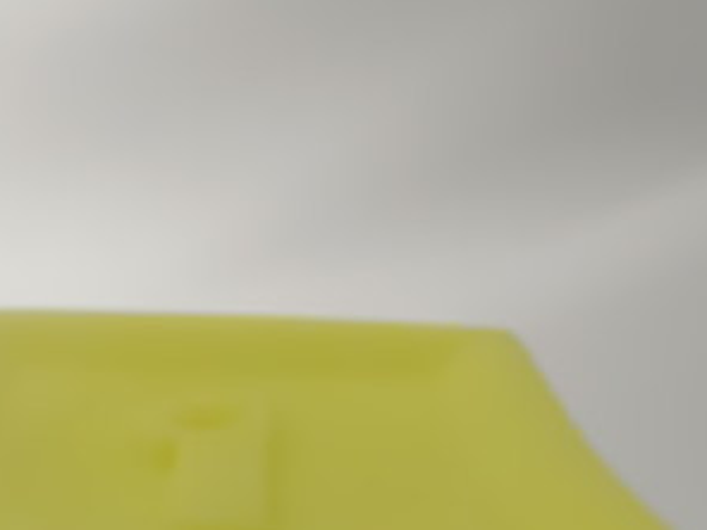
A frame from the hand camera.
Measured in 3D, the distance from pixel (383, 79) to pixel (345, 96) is 0.9 cm.
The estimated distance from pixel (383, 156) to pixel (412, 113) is 1.1 cm.
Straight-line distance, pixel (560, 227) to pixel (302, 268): 5.9 cm.
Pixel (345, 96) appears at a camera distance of 27.2 cm.
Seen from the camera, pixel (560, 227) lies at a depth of 28.4 cm.
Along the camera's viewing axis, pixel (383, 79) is 27.2 cm out.
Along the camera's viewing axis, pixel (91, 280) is 27.4 cm out.
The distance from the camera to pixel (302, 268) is 28.0 cm.
